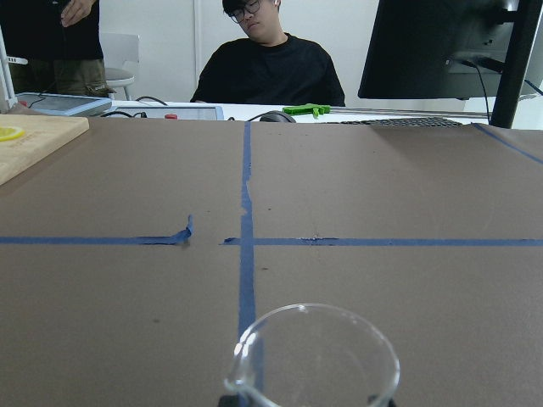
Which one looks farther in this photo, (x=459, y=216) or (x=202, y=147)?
(x=202, y=147)

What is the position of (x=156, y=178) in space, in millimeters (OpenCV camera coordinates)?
(-124, -25, 418)

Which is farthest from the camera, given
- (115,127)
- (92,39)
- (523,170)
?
(92,39)

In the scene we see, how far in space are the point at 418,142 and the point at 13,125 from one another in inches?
22.17

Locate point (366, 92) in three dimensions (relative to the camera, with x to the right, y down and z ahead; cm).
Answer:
(17.4, -20.2, 72.4)

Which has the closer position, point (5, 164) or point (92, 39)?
point (5, 164)

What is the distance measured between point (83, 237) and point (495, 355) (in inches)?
11.24

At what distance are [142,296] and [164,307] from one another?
18 millimetres

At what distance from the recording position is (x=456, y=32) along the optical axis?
723 mm

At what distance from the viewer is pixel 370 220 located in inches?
13.72

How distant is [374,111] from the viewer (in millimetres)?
1284

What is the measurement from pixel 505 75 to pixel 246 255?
692mm

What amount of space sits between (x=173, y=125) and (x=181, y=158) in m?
0.16

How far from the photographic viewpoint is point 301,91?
1.48 meters

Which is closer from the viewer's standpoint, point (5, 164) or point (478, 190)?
point (5, 164)

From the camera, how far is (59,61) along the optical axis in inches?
58.11

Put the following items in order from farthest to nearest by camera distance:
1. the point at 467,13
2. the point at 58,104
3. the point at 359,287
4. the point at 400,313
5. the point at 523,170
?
the point at 58,104, the point at 467,13, the point at 523,170, the point at 359,287, the point at 400,313

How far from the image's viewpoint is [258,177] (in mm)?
434

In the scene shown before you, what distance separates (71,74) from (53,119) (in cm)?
113.5

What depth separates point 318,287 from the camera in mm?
257

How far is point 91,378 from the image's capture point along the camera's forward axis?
0.18 metres

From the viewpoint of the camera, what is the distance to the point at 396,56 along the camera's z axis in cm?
70.4

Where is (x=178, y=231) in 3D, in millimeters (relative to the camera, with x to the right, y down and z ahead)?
(-76, 24, 316)
